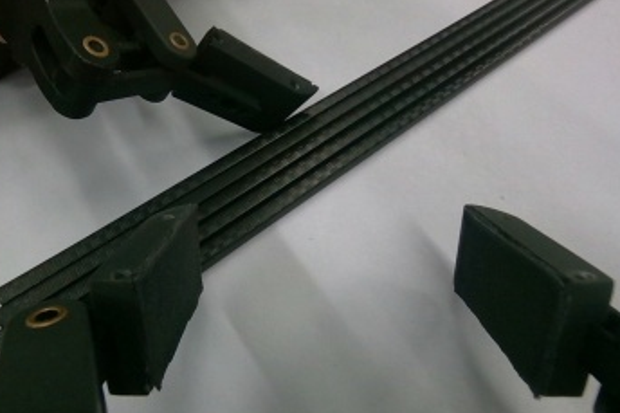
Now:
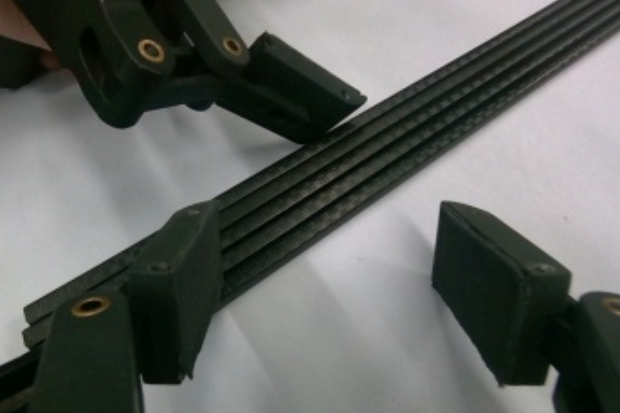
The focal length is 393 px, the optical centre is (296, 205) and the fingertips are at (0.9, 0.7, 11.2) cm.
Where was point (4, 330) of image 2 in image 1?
out of view
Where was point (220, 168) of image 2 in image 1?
[184, 156]
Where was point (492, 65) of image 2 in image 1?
[442, 55]
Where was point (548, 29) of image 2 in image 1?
[497, 20]
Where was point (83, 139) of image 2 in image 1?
[55, 132]
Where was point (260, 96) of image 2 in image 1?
[210, 87]
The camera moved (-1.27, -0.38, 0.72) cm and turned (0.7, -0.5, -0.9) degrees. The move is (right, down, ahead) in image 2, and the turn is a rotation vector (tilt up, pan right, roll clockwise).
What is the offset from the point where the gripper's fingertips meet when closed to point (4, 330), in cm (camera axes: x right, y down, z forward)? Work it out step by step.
Same point in image 1: out of view, so can't triangulate
Depth by eye ~ 10.3 cm
Right of the camera = (x - centre x) * depth / focal length = (4 - 296) * 10.3 / 393 = -7.7 cm
Down from the camera = (y - centre y) * depth / focal length = (330 - 205) * 10.3 / 393 = 3.3 cm
Offset = (right, down, depth) - fingertips = (-7.7, 3.3, 10.3) - (0.9, 0.7, 11.2) = (-8.6, 2.6, -0.9) cm
Would closing now pinch that exact spot? no
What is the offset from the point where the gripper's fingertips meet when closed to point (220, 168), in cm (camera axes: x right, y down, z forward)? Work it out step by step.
Same point in image 1: (184, 156)
Lens distortion: small
Without the rotation = (184, 156) rotated by (-0.7, 0.5, 0.9) degrees = (189, 159)
Disparity in x = 189 - 220 = -31 px
Pixels from centre = 189 - 296 = -107 px
Depth = (focal length * move right - pixels from centre * move ahead) / disparity = (393 * (-1.27) - (-107) * 0.72) / (-31) = (-499.11 - (-77.04)) / (-31) = -422.07 / (-31) = 13.6 cm
Right of the camera = (x - centre x) * depth / focal length = (220 - 296) * 13.6 / 393 = -2.6 cm
Down from the camera = (y - centre y) * depth / focal length = (168 - 205) * 13.6 / 393 = -1.3 cm
Offset = (right, down, depth) - fingertips = (-2.6, -1.3, 13.6) - (0.9, 0.7, 11.2) = (-3.5, -2.0, 2.4) cm
Would closing now pinch that exact spot? no
